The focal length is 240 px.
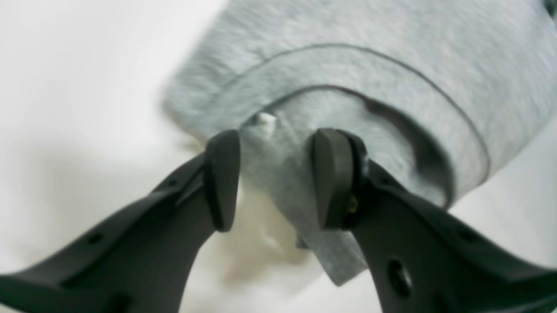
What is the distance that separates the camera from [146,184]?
0.434 ft

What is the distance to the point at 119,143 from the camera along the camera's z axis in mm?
132

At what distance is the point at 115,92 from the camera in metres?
0.13

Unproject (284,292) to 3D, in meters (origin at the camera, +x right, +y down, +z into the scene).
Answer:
(0.001, 0.087, 0.152)

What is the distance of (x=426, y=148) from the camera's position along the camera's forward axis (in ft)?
0.42

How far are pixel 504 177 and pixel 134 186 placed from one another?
22.7 centimetres

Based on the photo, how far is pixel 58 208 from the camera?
0.13 m

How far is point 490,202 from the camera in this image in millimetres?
151

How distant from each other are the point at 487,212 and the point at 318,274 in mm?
117

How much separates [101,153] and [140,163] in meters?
0.02

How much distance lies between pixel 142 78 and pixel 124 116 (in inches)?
0.93

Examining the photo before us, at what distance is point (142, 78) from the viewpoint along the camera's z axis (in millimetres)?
131

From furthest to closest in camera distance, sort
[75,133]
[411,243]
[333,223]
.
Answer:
[75,133], [333,223], [411,243]

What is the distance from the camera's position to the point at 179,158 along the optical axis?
13.2cm

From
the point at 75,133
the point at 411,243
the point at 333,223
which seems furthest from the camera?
the point at 75,133

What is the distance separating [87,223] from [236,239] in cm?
8.4

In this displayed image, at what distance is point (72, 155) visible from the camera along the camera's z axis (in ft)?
0.43

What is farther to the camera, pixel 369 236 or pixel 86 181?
pixel 86 181

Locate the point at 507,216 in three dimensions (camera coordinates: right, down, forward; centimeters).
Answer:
(14.5, 3.7, 15.1)

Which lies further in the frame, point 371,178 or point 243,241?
point 243,241

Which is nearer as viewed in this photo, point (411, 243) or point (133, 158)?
point (411, 243)

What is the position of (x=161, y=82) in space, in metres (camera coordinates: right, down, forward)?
(-0.067, -0.043, 0.131)

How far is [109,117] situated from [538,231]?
0.896 ft
